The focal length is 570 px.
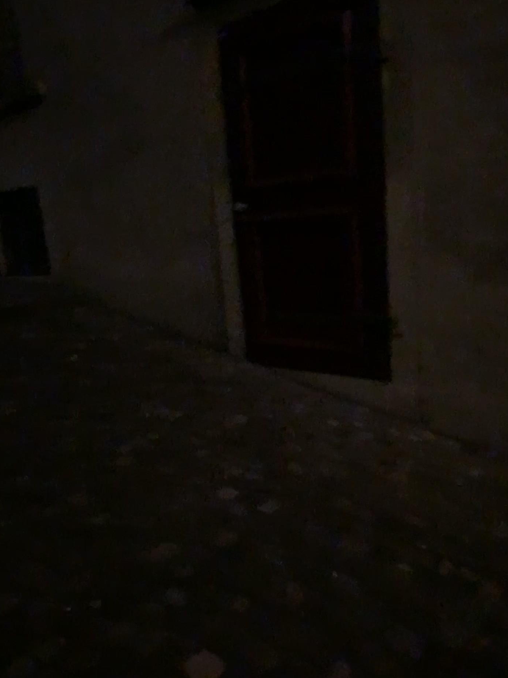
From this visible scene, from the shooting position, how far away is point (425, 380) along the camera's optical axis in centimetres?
290

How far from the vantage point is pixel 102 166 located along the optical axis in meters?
4.17

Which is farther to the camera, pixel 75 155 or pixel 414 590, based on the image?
pixel 75 155

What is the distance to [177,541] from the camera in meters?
1.99

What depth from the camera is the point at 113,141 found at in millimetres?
4036

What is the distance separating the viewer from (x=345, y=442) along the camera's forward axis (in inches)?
110

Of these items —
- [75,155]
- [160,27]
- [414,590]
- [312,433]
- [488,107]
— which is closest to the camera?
[414,590]

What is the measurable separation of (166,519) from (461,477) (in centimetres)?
130

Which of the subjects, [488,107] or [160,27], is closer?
[488,107]

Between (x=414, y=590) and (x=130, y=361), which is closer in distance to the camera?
(x=414, y=590)

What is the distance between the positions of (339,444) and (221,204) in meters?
1.64

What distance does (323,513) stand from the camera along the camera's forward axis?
88.7 inches

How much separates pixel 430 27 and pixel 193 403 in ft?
6.91

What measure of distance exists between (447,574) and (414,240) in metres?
1.52

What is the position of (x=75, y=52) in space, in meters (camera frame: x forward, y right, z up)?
(4.10, -1.29, 2.06)

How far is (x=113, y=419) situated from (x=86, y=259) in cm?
213

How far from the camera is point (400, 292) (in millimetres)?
2891

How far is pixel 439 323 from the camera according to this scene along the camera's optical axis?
2794 mm

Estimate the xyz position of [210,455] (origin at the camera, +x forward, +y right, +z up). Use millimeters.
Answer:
(2589, -197, -524)

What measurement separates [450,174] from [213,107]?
1.51m

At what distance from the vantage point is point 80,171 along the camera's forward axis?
4356mm

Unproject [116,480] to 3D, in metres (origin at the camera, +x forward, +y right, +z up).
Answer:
(2.31, -0.55, -0.57)

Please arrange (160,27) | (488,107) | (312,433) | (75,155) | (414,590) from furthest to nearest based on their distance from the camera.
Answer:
1. (75,155)
2. (160,27)
3. (312,433)
4. (488,107)
5. (414,590)
